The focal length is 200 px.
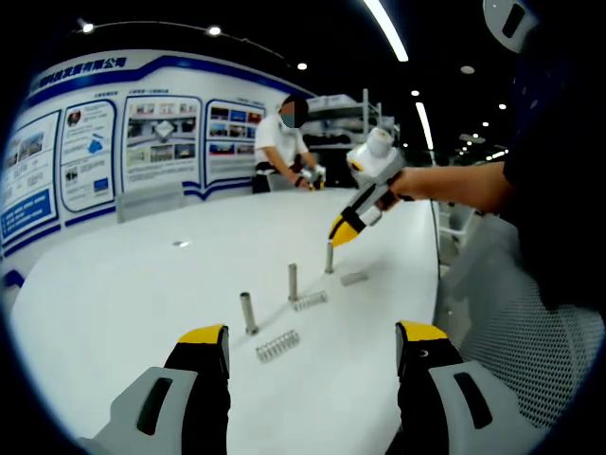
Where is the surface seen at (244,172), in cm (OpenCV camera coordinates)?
(-88.5, -84.5, 262.0)

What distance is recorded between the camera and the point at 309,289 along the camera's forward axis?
12.57 inches

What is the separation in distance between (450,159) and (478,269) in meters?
5.267

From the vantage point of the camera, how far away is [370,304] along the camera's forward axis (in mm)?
279

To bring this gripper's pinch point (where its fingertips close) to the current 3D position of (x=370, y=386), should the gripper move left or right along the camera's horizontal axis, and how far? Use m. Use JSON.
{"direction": "right", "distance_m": 0.058}

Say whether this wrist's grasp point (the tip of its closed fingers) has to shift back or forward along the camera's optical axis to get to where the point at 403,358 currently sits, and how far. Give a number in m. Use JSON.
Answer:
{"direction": "back", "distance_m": 0.040}

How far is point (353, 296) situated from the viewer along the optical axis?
30.1cm

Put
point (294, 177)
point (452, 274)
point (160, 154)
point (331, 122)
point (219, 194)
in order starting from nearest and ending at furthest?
point (452, 274), point (294, 177), point (160, 154), point (219, 194), point (331, 122)

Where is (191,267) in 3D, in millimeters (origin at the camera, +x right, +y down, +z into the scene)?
(-242, 73, 362)

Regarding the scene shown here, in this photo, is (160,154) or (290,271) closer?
(290,271)

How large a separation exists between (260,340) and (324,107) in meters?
2.904

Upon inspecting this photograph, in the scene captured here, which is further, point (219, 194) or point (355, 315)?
point (219, 194)

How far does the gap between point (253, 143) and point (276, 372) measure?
9.562 feet

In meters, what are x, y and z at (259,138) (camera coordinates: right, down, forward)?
(-0.372, -0.723, 1.400)

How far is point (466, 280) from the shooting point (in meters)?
0.228

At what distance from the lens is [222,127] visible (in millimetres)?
2125

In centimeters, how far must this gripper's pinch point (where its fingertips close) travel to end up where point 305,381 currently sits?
9.9

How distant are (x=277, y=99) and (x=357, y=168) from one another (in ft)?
10.406

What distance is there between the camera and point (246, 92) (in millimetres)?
2199

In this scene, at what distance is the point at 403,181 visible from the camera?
286 mm

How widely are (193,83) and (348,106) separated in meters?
1.957

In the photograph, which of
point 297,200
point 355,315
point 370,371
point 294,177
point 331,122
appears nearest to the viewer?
point 370,371

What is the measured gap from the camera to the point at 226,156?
7.636 feet

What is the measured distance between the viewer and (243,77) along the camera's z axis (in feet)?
6.755

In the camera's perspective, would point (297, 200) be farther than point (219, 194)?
No

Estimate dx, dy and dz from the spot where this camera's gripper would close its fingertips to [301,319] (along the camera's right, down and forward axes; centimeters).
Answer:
(-1.2, 5.8, 13.4)

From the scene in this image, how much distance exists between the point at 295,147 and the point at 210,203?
2.890 ft
